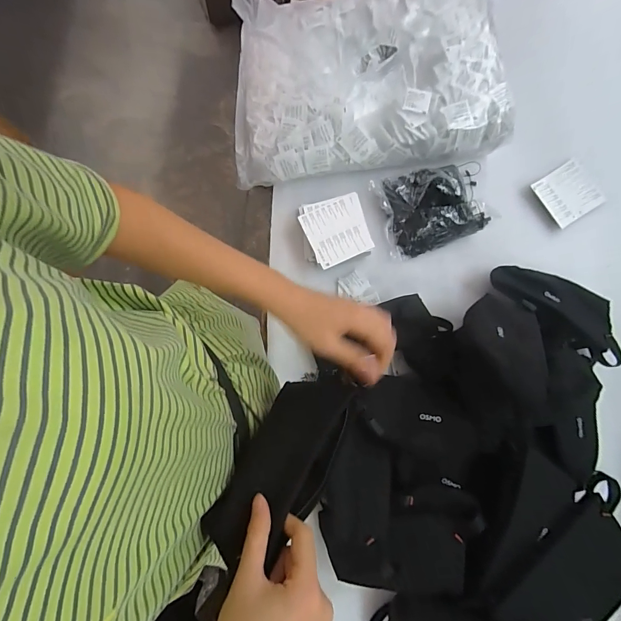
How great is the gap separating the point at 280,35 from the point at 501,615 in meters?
0.879

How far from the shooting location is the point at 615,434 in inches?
23.85

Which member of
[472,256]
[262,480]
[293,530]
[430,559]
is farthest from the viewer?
[472,256]

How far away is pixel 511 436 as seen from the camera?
1.489 ft

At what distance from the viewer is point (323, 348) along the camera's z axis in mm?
351

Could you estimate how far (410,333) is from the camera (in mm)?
586

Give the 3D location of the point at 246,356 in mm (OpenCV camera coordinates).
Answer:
(-74, 54, 420)

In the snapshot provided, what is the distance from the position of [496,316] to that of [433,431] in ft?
0.598

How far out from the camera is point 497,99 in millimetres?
579

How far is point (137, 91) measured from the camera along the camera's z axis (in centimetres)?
176.5

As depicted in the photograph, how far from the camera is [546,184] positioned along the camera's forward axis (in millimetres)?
625

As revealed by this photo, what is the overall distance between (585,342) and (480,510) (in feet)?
1.006

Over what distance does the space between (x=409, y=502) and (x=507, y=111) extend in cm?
60.1

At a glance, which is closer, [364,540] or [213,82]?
[364,540]

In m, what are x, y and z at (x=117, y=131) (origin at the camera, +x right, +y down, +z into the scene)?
(-0.916, -0.847, 1.699)

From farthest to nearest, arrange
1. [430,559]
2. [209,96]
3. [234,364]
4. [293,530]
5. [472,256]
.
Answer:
[209,96]
[472,256]
[430,559]
[234,364]
[293,530]

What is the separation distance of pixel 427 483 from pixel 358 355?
0.261 m

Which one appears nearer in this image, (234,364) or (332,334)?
(332,334)

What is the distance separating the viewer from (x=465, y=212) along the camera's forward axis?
0.572m

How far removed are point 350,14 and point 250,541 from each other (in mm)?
768

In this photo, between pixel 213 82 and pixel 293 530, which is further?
pixel 213 82

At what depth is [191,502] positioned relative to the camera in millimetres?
284

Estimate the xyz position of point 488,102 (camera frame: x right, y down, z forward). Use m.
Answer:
(0.281, -0.329, 0.573)
